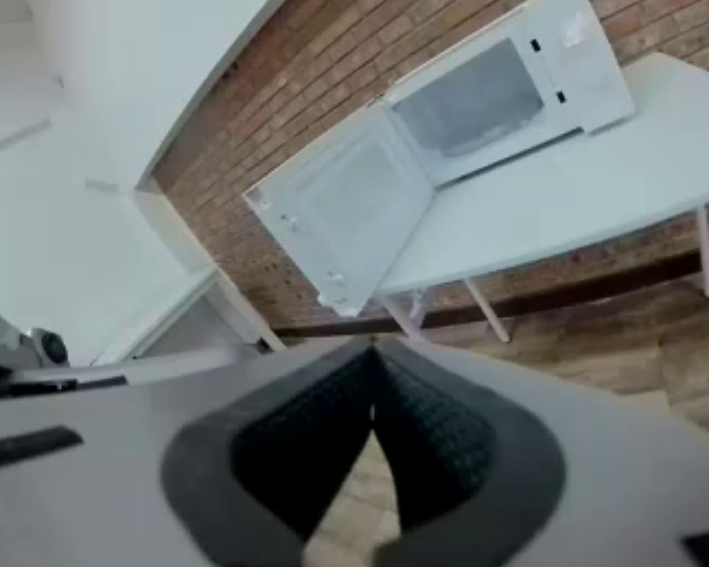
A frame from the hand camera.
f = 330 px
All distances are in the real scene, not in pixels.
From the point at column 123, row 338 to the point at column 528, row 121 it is 2.19 meters.
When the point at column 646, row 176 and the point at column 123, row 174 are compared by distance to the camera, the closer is the point at column 646, row 176.
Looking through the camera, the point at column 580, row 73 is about 0.38 meters away.
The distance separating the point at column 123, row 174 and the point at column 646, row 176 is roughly 2.44 meters.
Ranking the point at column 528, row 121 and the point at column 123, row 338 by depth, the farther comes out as the point at column 123, row 338.
